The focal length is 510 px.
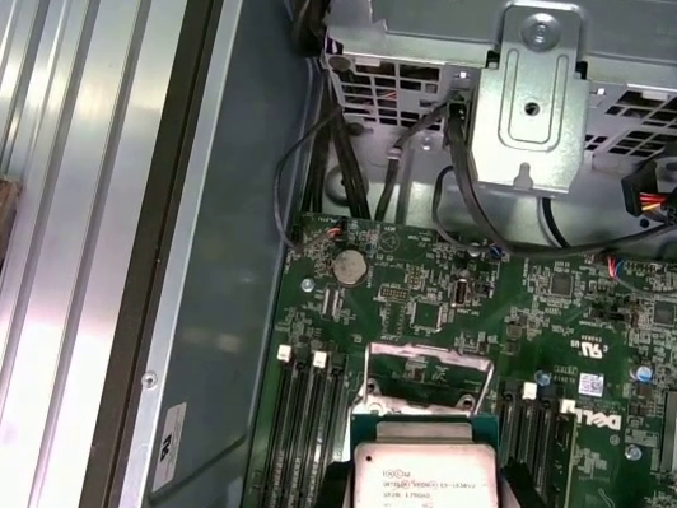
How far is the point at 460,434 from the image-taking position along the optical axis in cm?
15.7

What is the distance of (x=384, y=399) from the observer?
0.915 feet

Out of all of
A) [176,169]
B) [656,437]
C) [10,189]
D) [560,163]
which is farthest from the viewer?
[10,189]

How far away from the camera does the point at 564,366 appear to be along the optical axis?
28.2 centimetres

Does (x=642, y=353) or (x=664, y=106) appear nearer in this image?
(x=664, y=106)

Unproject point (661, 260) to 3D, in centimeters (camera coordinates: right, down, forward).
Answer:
(18.7, 0.4, 28.2)

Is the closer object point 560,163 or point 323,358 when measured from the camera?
point 560,163

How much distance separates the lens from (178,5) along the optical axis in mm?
353

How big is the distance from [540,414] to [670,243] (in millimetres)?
125

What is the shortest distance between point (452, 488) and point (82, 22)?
37.8 cm

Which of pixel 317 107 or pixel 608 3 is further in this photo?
pixel 317 107

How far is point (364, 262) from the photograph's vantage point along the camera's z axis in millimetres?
294

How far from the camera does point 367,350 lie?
0.950 ft

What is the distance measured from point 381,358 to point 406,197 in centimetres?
9.9

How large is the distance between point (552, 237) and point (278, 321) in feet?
0.565

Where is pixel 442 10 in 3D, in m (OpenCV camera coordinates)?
(0.047, -0.110, 0.225)

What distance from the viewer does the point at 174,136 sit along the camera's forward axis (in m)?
0.159

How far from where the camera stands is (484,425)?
0.163m

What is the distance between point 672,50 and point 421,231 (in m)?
0.150

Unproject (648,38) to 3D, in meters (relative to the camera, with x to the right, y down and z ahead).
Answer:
(0.138, -0.096, 0.215)

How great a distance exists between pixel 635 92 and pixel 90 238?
1.092ft

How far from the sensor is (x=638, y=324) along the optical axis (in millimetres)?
280

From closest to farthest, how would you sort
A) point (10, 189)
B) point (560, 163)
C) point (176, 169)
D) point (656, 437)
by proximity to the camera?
point (176, 169) → point (560, 163) → point (656, 437) → point (10, 189)
